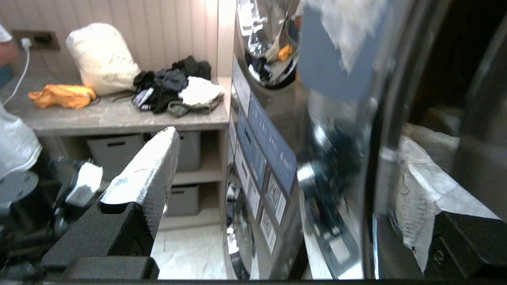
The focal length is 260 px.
Hey, how wide's the orange cloth (centimeters)? Tell me briefly.
=> That'd be about 10.2 centimetres.
In the actual world, the counter is how far from the orange cloth (centimeters)? Tell me briefly.
=> Approximately 25.8 centimetres.
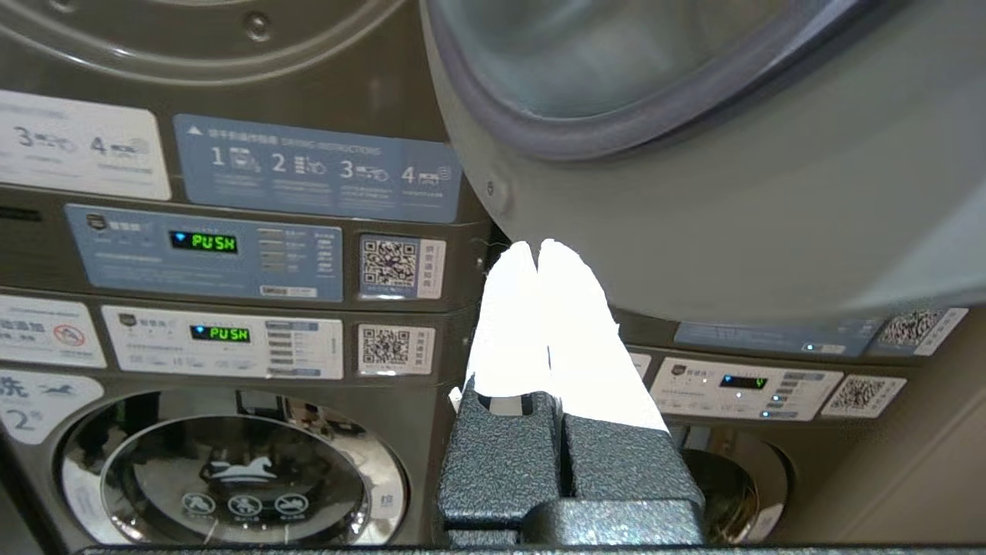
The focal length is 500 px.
Hey, how wide's the QR sticker (centimeters)? Tell me briefly.
=> That'd be about 10.0 centimetres.
